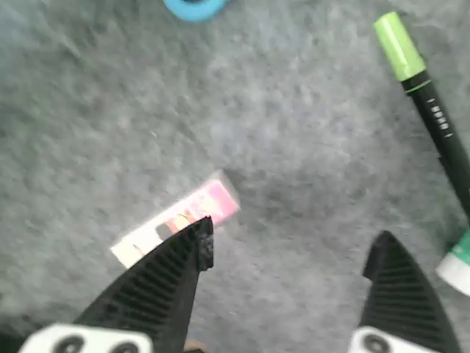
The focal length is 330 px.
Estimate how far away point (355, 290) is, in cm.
16.8
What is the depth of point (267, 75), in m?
0.137
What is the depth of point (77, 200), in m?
0.154
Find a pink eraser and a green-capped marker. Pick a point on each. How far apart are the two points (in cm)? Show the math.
Pink eraser: at (180, 219), depth ~ 14.6 cm
Green-capped marker: at (425, 96), depth ~ 13.0 cm
Gap across the image ~ 11.1 cm
Depth gap = 14.6 - 13.0 = 1.6 cm
Distance = sqrt(gap across the image**2 + depth gap**2) = sqrt(11.1**2 + 1.6**2) = 11.2 cm
